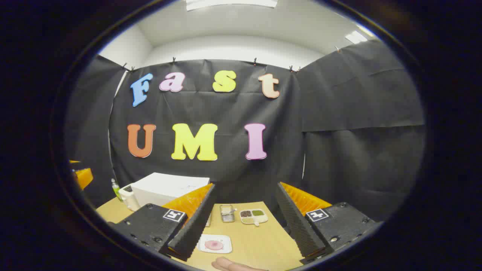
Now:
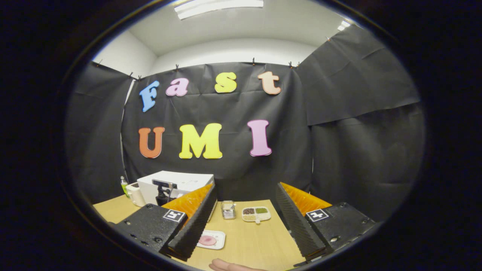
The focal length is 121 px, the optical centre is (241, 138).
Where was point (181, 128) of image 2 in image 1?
[174, 126]
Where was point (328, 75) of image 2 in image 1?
[329, 86]
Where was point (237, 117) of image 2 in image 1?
[234, 119]
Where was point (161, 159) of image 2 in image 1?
[151, 159]
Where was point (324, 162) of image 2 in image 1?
[315, 167]
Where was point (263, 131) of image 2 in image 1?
[259, 135]
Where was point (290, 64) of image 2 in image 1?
[290, 68]
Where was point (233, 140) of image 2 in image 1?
[229, 143]
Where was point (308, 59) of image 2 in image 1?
[311, 65]
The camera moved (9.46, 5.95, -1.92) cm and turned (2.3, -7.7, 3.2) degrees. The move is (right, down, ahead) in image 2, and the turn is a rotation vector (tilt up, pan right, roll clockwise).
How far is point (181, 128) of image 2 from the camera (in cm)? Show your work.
Same point in image 1: (174, 126)
Lens distortion: too large to triangulate
Depth ≈ 94.0 cm
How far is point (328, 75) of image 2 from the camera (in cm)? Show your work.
Same point in image 1: (329, 86)
Lens distortion: too large to triangulate
Depth ≈ 60.2 cm
